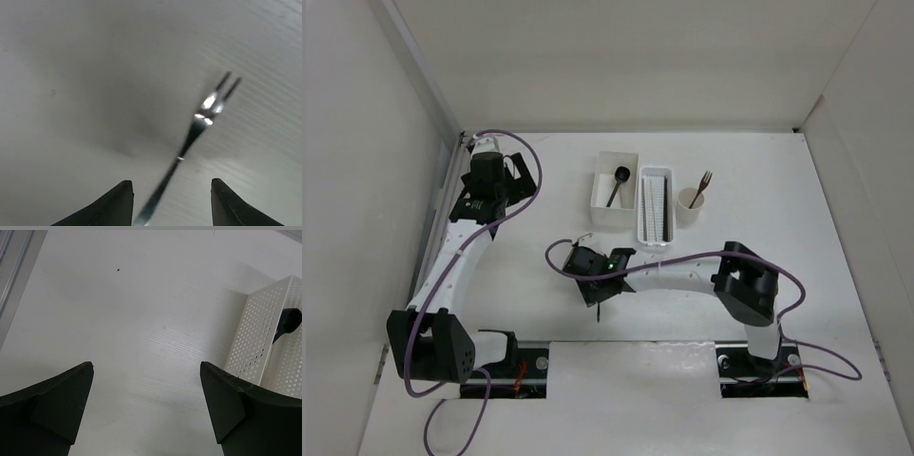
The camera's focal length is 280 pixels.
Prompt: How far does the hand need to go straight ahead to be even with the small silver fork at pixel 198,121, in cm?
Response: ~3.1 cm

Prompt: lateral delta fingertips to the small silver fork at pixel 198,121
Answer in cm.
Response: 1.5 cm to the right

